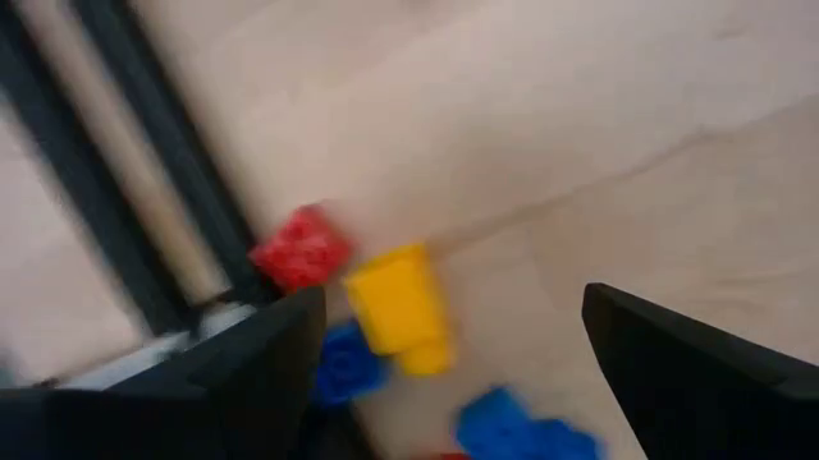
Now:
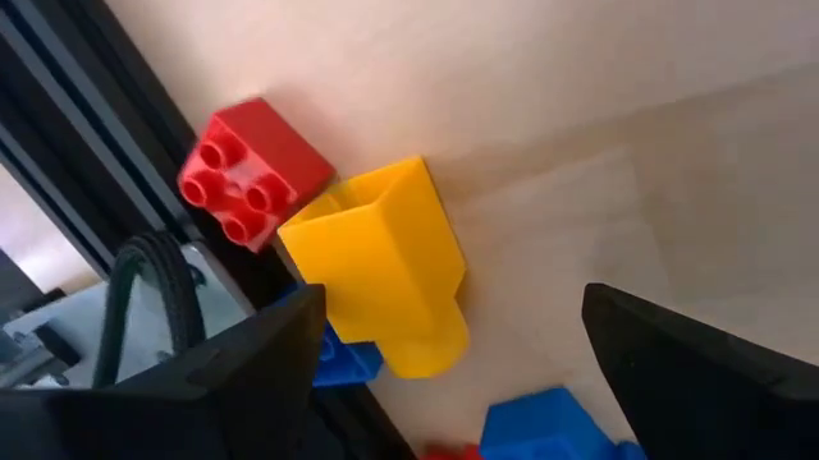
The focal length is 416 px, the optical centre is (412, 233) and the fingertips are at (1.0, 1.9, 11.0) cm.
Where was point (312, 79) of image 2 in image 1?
[351, 197]
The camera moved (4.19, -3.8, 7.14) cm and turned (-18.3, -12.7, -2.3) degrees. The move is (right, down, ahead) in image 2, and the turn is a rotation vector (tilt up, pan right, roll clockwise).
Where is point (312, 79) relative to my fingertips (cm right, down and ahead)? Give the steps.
In image 1: (351, 197)
Lens distortion: small
Without the rotation = (351, 197) rotated by (18.3, 12.7, 2.3) degrees = (448, 54)
Shift in x = 448 − 312 = 136 px
Pixels from centre = 448 − 412 = 36 px
Depth = (focal length × move right − pixels from centre × move ahead) / shift = (416 × 4.19 − 36 × 7.14) / 136 = (1743.04 − 257.04) / 136 = 1486 / 136 = 10.9 cm
Right of the camera = (x − centre x) × depth / focal length = (312 − 412) × 10.9 / 416 = -2.6 cm
Down from the camera = (y − centre y) × depth / focal length = (79 − 233) × 10.9 / 416 = -4.0 cm
Offset = (right, down, depth) − fingertips = (-2.6, -4.0, 10.9) − (1.0, 1.9, 11.0) = (-3.6, -5.9, -0.1) cm
Between the fingers? no
